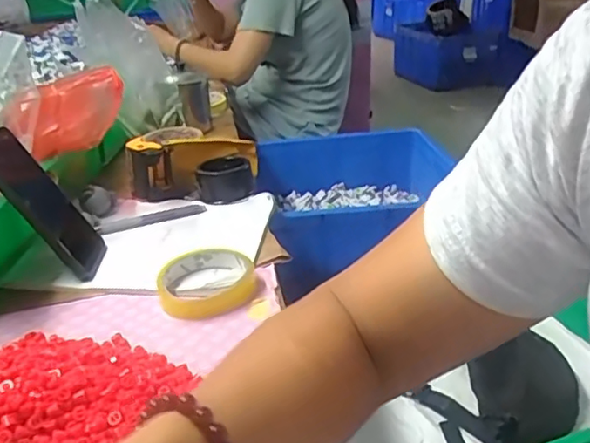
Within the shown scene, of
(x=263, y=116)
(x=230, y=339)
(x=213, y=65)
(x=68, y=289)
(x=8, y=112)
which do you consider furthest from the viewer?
(x=263, y=116)

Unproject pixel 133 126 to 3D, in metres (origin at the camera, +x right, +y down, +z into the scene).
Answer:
(-0.276, -0.162, 1.018)

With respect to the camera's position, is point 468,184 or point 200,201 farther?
point 200,201

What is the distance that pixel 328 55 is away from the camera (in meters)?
1.642

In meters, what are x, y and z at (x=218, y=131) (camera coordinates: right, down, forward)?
(-0.144, -0.169, 1.114)

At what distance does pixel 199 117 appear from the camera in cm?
110.7

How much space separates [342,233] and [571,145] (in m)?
0.932

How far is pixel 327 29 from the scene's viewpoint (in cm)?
163.7

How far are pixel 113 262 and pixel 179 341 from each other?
23.5 centimetres

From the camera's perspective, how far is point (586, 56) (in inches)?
8.59

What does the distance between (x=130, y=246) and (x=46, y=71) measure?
977 millimetres

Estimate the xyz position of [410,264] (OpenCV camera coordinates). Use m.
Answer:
(0.060, 0.023, 0.312)

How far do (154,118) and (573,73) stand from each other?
2.996 ft

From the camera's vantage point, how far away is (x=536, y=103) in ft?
0.780

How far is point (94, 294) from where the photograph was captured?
602 millimetres

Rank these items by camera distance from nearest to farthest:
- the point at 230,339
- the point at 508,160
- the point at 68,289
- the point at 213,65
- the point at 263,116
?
the point at 508,160 → the point at 230,339 → the point at 68,289 → the point at 213,65 → the point at 263,116

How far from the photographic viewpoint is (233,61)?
1.530 meters

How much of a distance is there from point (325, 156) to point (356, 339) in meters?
1.302

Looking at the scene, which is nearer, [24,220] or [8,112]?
[24,220]

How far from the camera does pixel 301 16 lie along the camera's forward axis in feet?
5.196

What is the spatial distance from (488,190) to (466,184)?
0.014 m

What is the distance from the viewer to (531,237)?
0.249 metres

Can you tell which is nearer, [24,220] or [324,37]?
[24,220]
